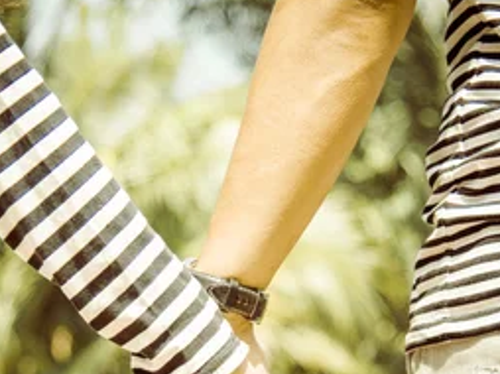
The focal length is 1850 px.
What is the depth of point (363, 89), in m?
1.226
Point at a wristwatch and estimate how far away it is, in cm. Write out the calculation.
Pixel: (233, 294)
Edges: (186, 264), (264, 311)
Apparent size = sqrt((264 - 186)**2 + (311 - 264)**2) = 91 px
Actual size ~ 6.3 cm
Depth = focal length * actual size / apparent size = 1850 * 6.3 / 91 = 128.1 cm
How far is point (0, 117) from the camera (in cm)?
112.9
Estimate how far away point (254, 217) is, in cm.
125.0
